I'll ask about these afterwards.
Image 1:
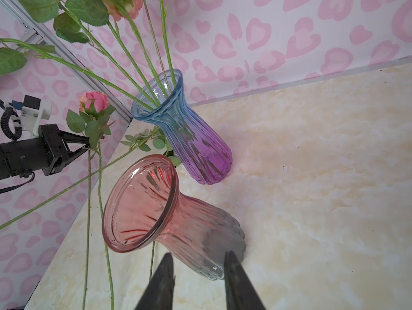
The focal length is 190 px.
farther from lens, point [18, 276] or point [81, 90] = Point [81, 90]
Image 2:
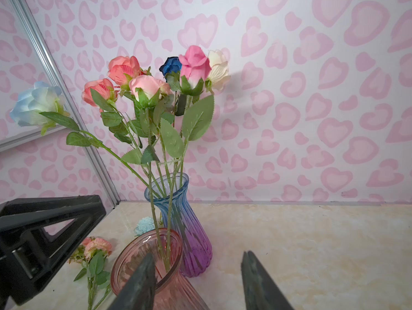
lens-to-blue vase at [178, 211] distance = 394 mm
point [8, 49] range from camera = 596 mm
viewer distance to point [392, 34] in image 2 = 386 mm
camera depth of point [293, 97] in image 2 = 488 mm
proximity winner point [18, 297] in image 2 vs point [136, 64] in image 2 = Point [18, 297] in image 2
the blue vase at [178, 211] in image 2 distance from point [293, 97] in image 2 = 391 mm
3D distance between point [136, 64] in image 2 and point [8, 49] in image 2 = 565 mm
